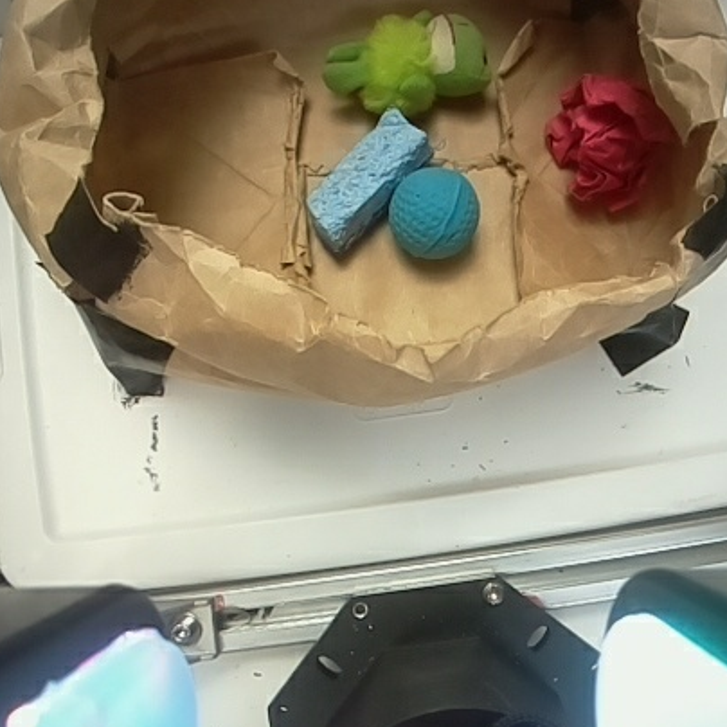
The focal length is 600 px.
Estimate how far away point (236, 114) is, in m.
0.280
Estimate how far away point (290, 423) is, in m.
0.273
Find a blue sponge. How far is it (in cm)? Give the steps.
Pixel: (353, 195)
Endpoints: (319, 234), (416, 128)
Span in pixels = sqrt((416 - 319)^2 + (234 - 128)^2) = 144 px
Physical span: about 6.4 cm
Distance = focal length * physical span / span in pixels = 600 * 6.4 / 144 = 26.7 cm
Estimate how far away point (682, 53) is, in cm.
18.6
